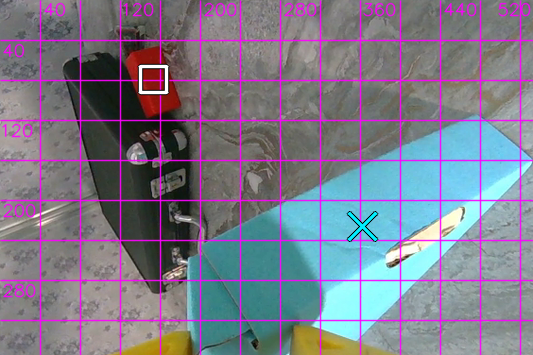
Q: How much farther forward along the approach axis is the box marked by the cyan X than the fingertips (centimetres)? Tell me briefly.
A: 2.9 cm along the approach axis.
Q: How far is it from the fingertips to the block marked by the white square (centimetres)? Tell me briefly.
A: About 31.7 cm straight-line.
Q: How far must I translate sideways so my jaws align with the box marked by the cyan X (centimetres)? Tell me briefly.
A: From here, 3.6 cm to the right.
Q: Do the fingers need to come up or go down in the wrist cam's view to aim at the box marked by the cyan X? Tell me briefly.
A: Up, in the image.
